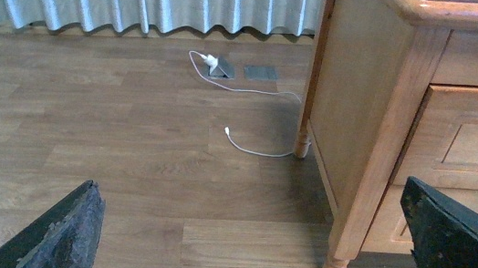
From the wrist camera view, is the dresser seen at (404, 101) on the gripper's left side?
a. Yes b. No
b
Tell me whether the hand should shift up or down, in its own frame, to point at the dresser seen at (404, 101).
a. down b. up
a
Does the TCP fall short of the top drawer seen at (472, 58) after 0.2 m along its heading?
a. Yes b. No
a
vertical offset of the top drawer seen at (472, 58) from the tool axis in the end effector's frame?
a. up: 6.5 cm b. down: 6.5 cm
b
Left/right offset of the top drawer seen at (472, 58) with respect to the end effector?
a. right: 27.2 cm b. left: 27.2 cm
a
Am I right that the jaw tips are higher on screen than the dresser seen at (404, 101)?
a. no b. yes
a
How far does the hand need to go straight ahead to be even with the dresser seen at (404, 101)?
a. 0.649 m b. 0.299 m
b
